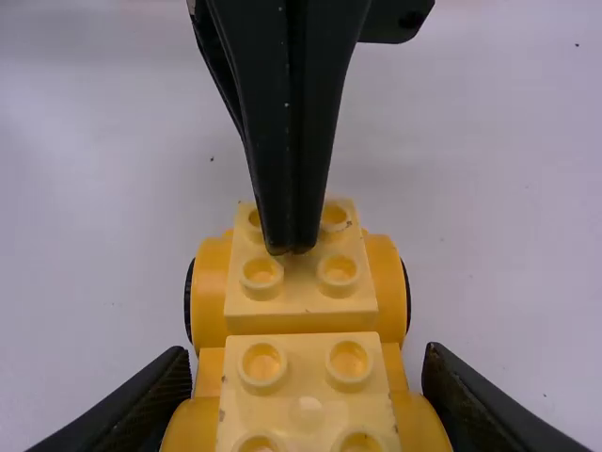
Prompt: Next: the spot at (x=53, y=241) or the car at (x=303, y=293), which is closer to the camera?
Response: the car at (x=303, y=293)

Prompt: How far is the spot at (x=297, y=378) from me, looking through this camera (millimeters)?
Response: 72 millimeters

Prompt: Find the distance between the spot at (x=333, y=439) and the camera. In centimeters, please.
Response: 6.4 centimeters

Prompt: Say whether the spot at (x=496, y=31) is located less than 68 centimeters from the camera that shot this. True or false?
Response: true

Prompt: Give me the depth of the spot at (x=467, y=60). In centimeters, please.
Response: 25.2 centimeters

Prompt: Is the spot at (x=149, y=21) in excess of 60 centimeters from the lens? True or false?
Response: false

